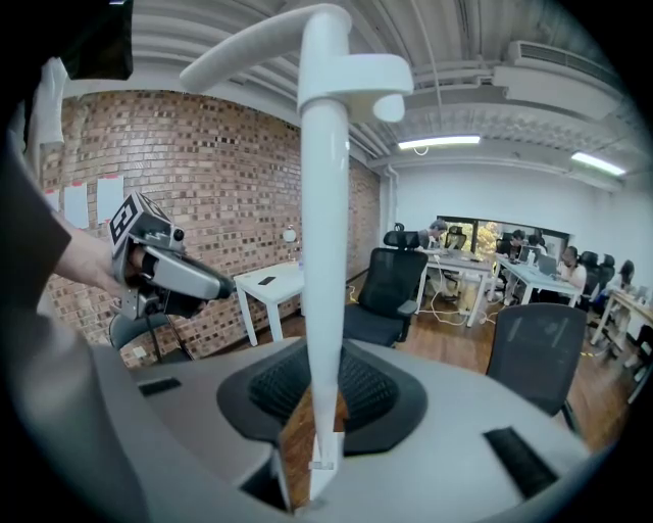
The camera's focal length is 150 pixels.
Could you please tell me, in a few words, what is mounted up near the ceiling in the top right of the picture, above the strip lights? A white air conditioning unit
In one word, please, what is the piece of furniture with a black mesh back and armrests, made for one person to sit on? Chair
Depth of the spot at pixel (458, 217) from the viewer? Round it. 2.7 m
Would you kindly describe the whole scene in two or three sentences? This is a wide, fisheye-style view of an office with a wooden floor, a brick-patterned wall on the left and an exposed white ceiling. A white pole-like object stands upright in the middle of the foreground, and a hand holds a device with a black-and-white marker on the left. In the background, several people are at white desks with black office chairs around them.
